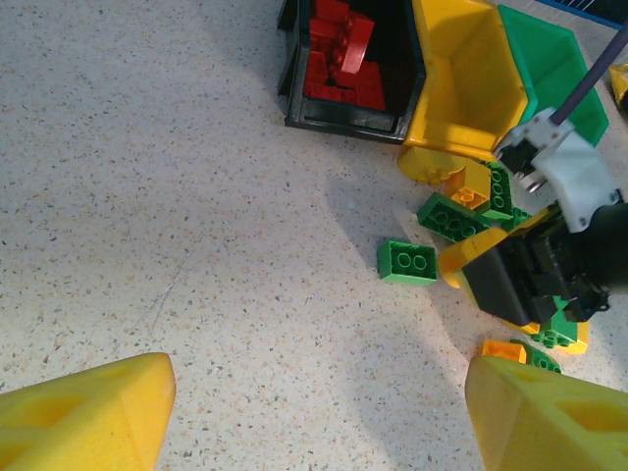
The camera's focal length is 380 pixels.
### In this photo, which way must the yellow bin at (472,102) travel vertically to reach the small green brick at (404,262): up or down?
Down.

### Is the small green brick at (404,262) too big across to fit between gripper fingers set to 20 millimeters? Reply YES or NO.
YES.

